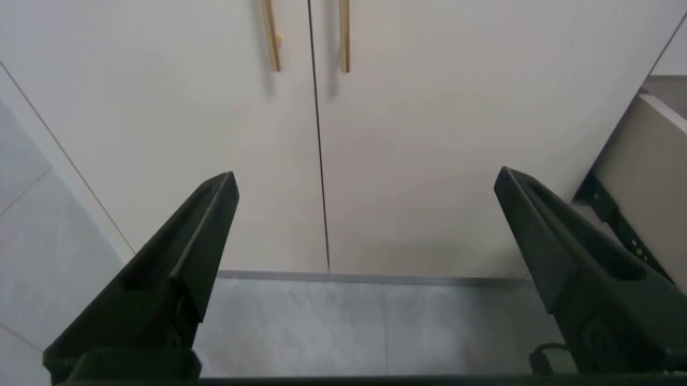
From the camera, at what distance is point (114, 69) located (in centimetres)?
43.0

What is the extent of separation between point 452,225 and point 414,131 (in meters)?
0.216

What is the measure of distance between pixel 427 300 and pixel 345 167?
1.510 ft

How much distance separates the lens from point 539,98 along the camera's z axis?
0.432m

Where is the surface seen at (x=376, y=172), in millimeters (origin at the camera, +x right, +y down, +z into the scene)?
(53, -38, 528)

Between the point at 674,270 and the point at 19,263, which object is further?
the point at 19,263

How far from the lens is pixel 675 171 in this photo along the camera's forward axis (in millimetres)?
404

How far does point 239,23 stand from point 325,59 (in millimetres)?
101

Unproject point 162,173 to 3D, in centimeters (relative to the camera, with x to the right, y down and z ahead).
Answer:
(-28.1, -3.8, 55.2)

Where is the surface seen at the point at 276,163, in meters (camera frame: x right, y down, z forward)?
(-0.096, -0.050, 0.525)

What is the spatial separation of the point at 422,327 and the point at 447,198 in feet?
1.179

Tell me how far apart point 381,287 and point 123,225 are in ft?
1.866

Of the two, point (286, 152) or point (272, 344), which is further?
point (272, 344)

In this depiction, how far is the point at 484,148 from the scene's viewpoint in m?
0.490

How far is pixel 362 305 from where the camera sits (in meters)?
0.821

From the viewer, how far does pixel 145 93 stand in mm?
453

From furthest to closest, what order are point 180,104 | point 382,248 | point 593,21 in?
point 382,248 → point 180,104 → point 593,21

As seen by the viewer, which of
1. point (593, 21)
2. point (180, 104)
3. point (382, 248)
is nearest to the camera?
point (593, 21)

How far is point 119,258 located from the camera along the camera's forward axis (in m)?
0.736

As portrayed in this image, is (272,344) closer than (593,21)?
No

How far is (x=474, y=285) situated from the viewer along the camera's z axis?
2.776 ft

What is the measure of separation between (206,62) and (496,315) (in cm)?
76.7

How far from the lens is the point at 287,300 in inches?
32.89
